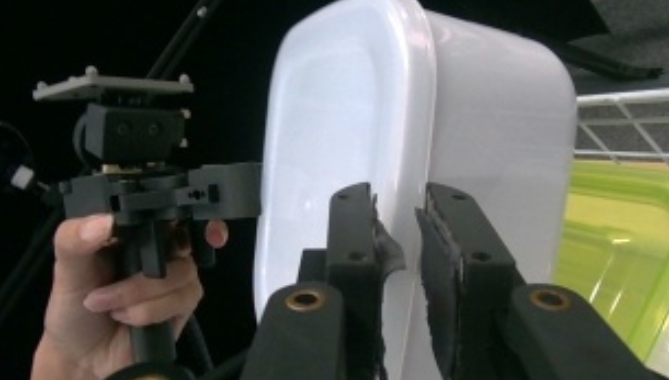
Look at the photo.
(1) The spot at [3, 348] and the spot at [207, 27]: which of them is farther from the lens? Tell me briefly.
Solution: The spot at [207, 27] is more distant.
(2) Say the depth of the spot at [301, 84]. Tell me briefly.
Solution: Somewhere near 7.2 inches.
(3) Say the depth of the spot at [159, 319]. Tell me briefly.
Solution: Maybe 10.8 inches.
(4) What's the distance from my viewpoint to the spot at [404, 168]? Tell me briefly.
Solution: About 4.2 inches.
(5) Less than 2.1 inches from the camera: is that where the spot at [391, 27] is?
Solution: No
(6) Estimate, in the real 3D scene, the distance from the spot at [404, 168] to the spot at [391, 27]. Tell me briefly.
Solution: My estimate is 1.3 inches.
